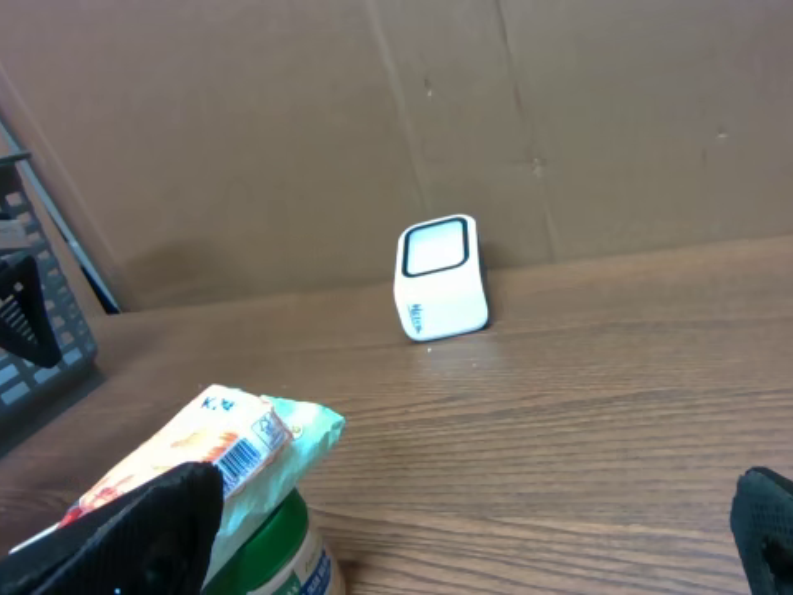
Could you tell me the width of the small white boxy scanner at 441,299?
approx. 8.9cm
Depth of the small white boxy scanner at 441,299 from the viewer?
approx. 53.2cm
